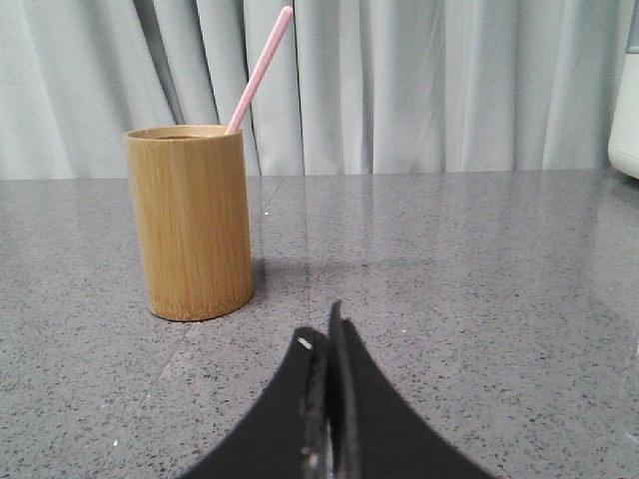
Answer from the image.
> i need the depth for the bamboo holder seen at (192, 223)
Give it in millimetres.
I'd say 331 millimetres.
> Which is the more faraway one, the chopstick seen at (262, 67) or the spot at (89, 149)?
My answer is the spot at (89, 149).
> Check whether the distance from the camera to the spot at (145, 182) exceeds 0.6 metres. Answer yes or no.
No
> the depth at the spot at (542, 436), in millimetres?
Roughly 237 millimetres.
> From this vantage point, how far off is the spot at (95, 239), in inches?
Maybe 21.0 inches.
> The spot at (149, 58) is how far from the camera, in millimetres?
727 millimetres.
